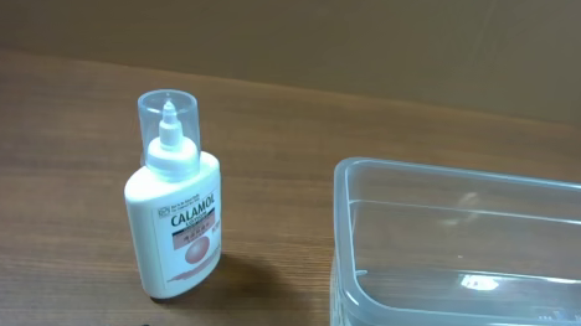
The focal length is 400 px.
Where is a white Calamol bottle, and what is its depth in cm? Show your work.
Pixel: (173, 197)
Opposite edges: (124, 193), (220, 193)
Size in the image = 220 - 124 = 96 px
Physical size ≈ 5.5 cm
Distance = focal length × physical size / size in the image = 400 × 5.5 / 96 = 22.9 cm
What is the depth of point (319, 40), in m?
0.547
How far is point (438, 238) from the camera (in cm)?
30.6
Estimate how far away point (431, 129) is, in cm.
55.2
